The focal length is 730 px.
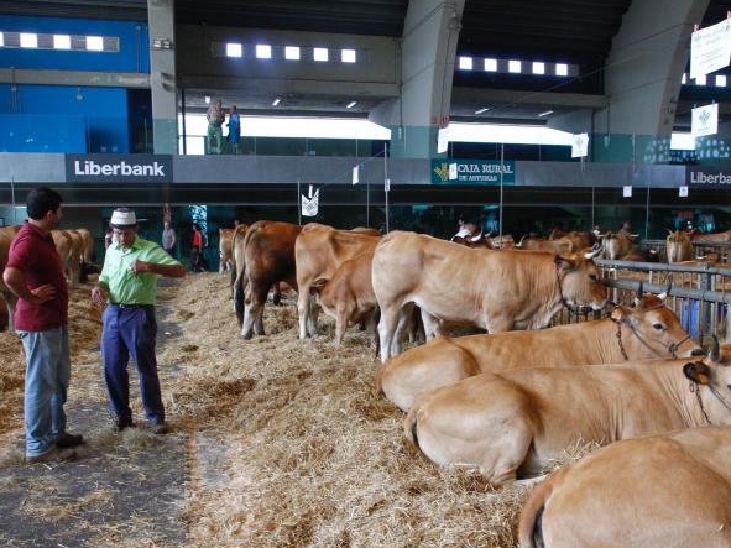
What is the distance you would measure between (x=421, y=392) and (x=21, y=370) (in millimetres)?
5172

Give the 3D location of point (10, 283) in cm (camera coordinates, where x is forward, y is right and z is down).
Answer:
(525, -246, 7)

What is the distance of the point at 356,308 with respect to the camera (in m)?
9.30

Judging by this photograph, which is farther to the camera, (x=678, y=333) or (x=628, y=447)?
(x=678, y=333)

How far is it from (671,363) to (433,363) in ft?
5.60

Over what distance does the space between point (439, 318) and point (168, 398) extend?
9.68ft

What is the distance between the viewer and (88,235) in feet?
70.1

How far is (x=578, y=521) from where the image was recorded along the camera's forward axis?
265 centimetres

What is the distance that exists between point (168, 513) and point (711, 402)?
127 inches

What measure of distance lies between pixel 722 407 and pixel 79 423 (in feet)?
17.1

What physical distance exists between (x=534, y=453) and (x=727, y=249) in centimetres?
1640

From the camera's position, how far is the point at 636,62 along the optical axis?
28441mm

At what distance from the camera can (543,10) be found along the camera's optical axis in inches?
1128

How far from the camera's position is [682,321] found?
7451mm

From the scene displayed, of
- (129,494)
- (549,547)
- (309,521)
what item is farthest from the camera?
(129,494)

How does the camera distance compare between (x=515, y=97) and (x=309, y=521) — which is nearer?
(x=309, y=521)

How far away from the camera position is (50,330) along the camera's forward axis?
18.2 feet

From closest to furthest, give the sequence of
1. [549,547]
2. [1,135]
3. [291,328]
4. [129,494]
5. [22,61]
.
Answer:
[549,547]
[129,494]
[291,328]
[1,135]
[22,61]

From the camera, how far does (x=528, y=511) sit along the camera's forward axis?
2.94 m

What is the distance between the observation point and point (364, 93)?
29573 mm

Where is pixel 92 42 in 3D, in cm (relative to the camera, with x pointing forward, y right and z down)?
(2813, -1010, -857)

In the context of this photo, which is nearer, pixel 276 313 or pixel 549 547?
pixel 549 547

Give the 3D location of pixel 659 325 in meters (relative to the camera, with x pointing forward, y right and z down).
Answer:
(5.32, 2.20, 0.39)
